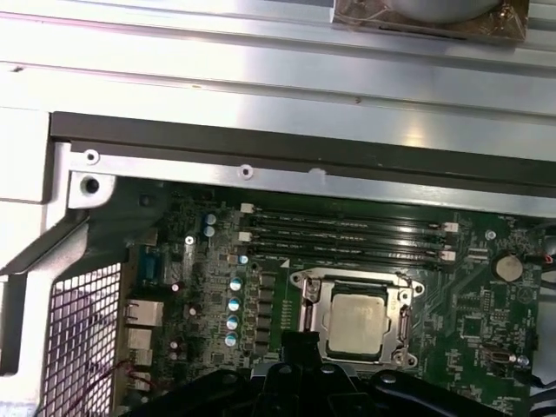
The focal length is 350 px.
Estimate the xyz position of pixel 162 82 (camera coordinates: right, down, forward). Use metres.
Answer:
(-0.093, -0.107, 0.281)

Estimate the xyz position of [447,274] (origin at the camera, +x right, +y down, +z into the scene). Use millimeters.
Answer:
(132, 48, 262)

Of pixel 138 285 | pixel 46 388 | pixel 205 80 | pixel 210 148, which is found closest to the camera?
pixel 210 148

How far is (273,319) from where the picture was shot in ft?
0.85

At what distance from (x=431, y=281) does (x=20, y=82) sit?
0.36 metres

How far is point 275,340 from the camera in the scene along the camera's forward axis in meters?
0.26

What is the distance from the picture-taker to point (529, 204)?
11.2cm

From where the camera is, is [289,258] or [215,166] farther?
[289,258]

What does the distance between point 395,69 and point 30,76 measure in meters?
0.30

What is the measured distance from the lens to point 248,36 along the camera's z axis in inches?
11.13

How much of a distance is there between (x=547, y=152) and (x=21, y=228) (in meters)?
0.36

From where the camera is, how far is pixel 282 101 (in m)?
0.28

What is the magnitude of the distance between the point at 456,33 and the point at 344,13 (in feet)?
0.31

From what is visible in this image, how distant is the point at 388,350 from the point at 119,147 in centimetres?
23.3

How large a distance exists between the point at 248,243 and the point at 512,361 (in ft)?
0.70

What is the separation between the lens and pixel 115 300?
21.7cm

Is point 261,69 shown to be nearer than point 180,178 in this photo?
No

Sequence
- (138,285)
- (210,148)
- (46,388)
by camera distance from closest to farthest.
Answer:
1. (210,148)
2. (46,388)
3. (138,285)

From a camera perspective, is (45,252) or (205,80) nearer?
(45,252)

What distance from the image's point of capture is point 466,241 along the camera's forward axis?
26.3cm

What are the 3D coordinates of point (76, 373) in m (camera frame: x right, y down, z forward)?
(-0.102, 0.083, 0.175)

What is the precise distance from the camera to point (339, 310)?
0.25 m

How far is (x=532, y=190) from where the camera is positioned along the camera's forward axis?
11.2cm
